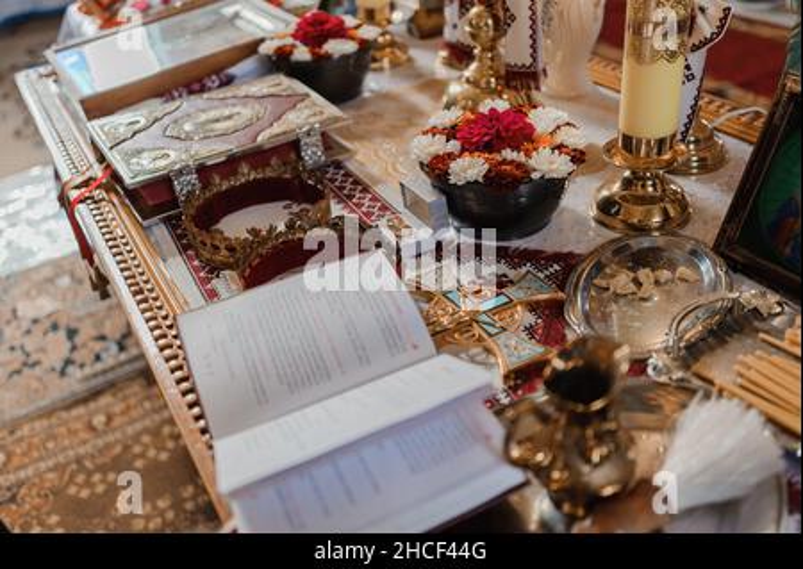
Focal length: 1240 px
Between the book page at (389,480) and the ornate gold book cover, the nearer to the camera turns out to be the book page.
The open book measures 216 mm across.
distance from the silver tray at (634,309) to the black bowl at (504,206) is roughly 177 mm
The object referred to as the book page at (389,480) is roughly 209 mm long.
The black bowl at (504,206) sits 1254 mm from the camera.
